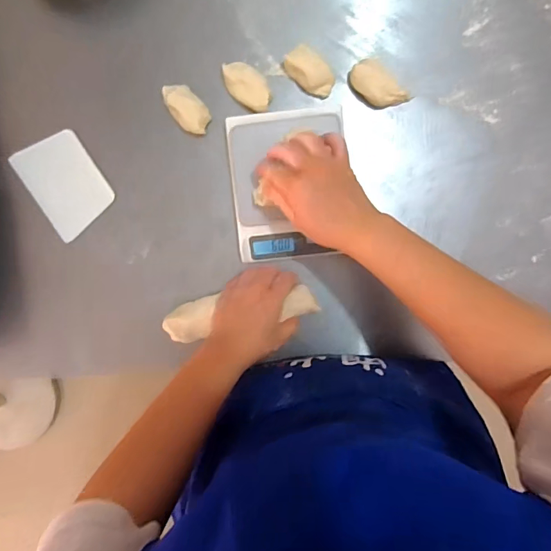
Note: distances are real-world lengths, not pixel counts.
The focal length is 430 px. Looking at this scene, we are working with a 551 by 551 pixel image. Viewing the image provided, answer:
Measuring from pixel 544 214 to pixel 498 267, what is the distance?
0.093m

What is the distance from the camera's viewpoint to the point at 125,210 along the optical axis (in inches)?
22.73

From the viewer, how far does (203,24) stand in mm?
547

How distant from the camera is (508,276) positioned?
22.93 inches

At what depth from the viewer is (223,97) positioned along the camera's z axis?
558 mm

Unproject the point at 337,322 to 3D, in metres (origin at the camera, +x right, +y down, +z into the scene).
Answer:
(0.086, 0.065, 0.595)

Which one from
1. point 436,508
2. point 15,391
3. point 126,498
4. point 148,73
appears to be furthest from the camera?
point 15,391

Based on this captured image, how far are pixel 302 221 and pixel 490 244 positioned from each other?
11.19 inches

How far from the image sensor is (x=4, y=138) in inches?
28.31

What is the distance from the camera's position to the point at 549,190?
22.65 inches

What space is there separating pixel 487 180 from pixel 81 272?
129.7cm

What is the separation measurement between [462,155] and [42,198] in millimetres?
557

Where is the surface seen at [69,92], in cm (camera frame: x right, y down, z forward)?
(-28.0, -24.9, 58.0)

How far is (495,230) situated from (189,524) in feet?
1.689

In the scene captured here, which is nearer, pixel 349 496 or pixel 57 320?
pixel 349 496

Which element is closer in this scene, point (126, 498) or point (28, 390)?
point (126, 498)

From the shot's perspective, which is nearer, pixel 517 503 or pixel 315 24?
pixel 517 503

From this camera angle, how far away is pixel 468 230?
1.878 feet

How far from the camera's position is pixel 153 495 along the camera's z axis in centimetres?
39.1

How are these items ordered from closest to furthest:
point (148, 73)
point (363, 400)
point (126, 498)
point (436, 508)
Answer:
point (436, 508) → point (126, 498) → point (363, 400) → point (148, 73)

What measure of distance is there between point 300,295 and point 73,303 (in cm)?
113.0

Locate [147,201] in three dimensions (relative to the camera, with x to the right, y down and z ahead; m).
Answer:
(-0.172, -0.100, 0.576)

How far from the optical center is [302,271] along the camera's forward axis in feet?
1.951
